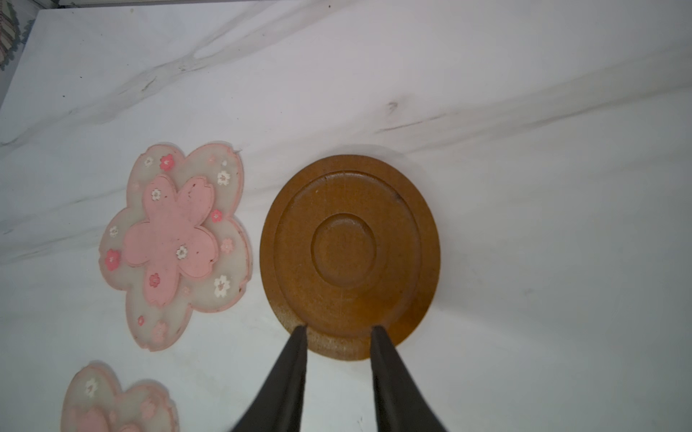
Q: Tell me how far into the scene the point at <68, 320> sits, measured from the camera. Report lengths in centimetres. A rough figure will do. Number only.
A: 21
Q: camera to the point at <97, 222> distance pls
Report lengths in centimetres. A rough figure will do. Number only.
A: 22
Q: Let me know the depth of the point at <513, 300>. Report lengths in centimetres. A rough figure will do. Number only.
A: 12
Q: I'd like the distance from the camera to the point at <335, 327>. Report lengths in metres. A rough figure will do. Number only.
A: 0.14
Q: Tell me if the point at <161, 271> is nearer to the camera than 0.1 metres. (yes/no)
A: No.
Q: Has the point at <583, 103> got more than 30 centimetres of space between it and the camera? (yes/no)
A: No.
